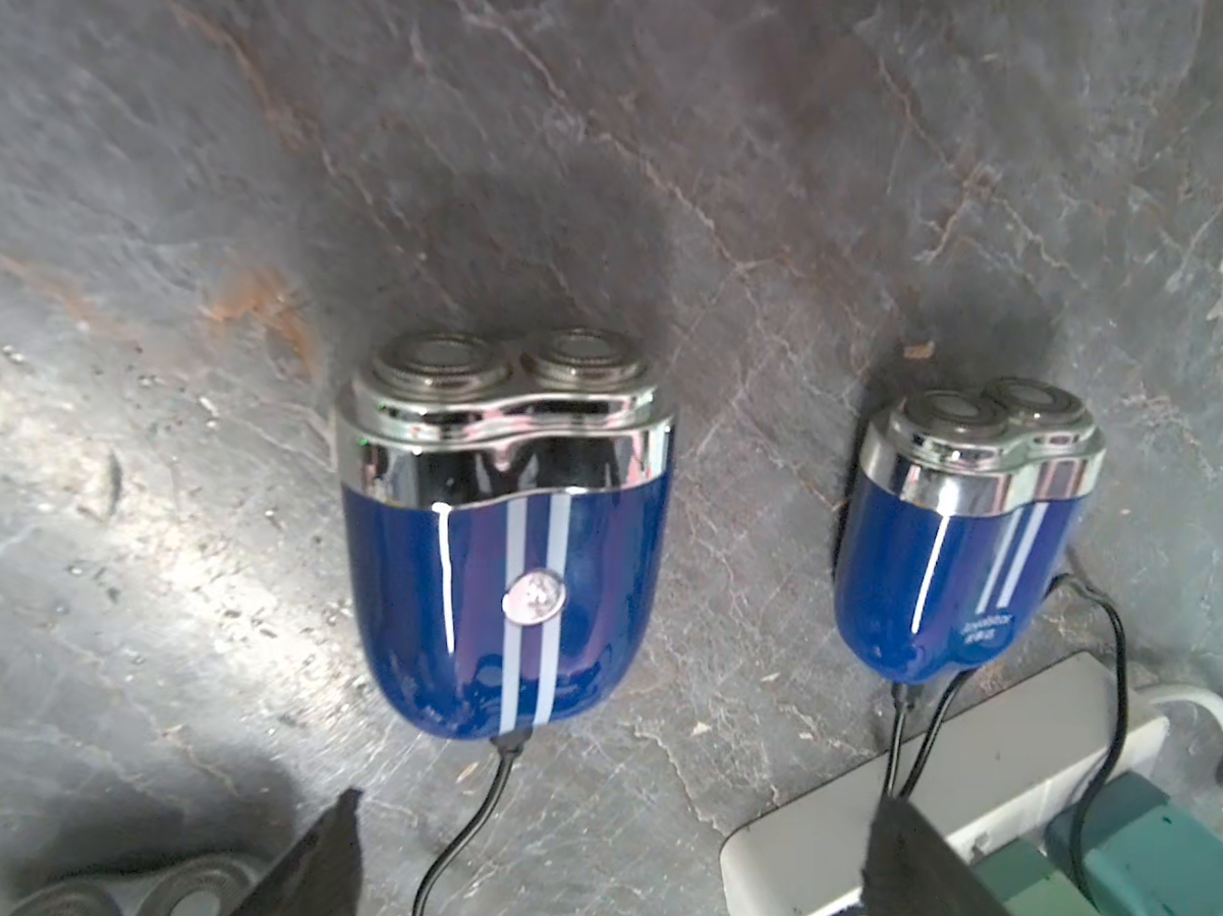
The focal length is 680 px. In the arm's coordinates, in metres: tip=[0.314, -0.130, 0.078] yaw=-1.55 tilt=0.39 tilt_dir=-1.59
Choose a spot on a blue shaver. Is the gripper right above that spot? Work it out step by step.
Blue shaver: at (506, 551)
Where the gripper would land: (542, 695)
Gap right in the image ≈ -0.004 m
Gap up in the image ≈ 0.029 m
Image right, in the arm's axes = (cos(yaw), sin(yaw)) = (cos(-1.55), sin(-1.55)) = (0.021, -1.000)
Image up, in the arm's axes = (-sin(yaw), cos(yaw)) = (1.000, 0.021)
Move = gap right × image right + gap up × image up = -0.004 × (0.021, -1.000) + 0.029 × (1.000, 0.021) = (0.029, 0.005) m
Goal = tip + move = (0.314, -0.130) + (0.029, 0.005) = (0.343, -0.125) m
Length of the move = √(0.029² + 0.005²) = 0.029 m
Lined up (within 0.02 m)? 0.029 ≥ 0.02, so no
